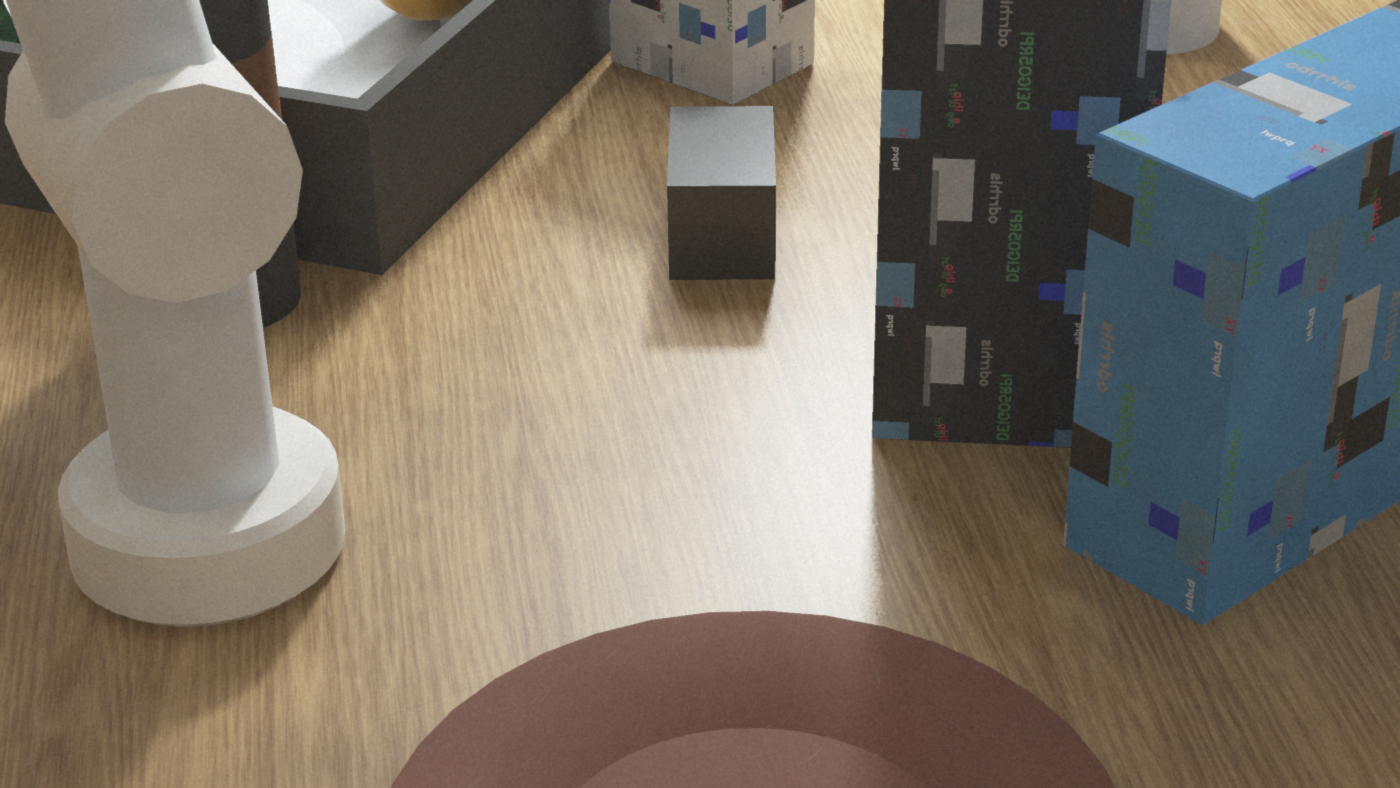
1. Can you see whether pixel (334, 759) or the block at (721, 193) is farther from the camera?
block at (721, 193)
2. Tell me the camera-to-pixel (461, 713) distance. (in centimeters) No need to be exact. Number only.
76
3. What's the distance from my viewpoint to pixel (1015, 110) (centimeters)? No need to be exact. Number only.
83
